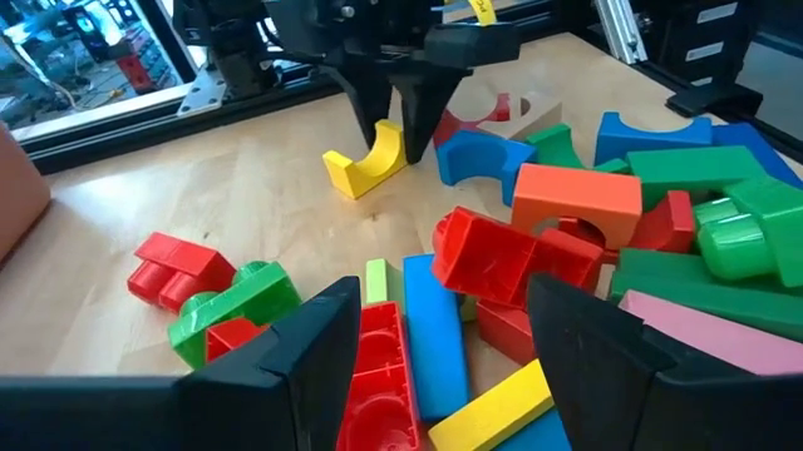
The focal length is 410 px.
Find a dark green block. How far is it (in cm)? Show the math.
Position in the image: (700, 168)
Edge pixels: (641, 180), (749, 152)
Apparent size = sqrt((749 - 641)**2 + (180 - 152)**2) = 112 px
Actual size ~ 6.0 cm
Depth = focal length * actual size / apparent size = 410 * 6.0 / 112 = 22.0 cm
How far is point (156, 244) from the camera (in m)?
0.256
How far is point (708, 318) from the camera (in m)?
0.156
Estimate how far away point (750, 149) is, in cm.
23.7
